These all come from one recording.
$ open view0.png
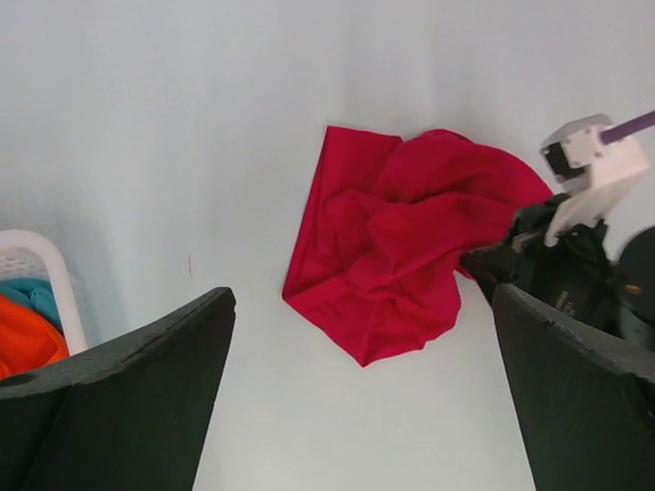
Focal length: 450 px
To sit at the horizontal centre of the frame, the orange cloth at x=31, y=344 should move right.
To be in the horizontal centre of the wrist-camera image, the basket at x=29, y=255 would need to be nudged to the right.
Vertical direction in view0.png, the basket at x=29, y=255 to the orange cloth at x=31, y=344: down.
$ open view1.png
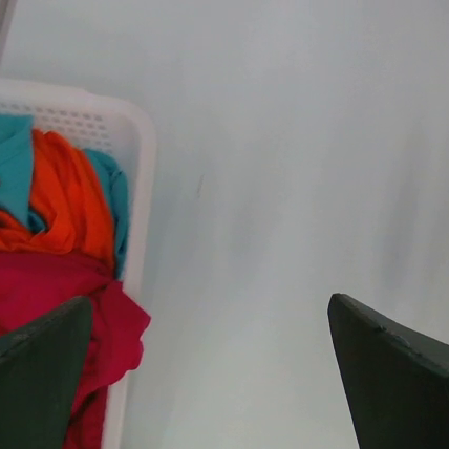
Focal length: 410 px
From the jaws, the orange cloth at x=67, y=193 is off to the left as seen in the photo.
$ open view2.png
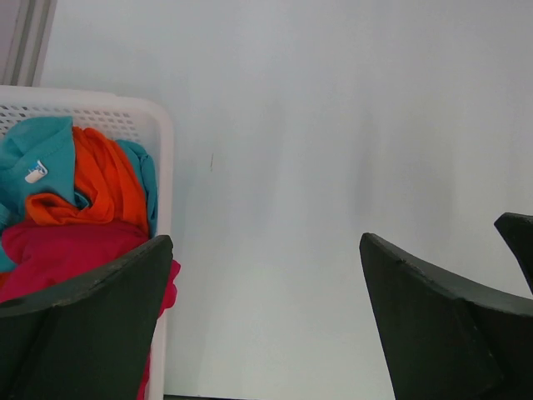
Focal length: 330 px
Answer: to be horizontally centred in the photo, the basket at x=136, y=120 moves right.
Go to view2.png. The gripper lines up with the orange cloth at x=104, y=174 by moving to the left.
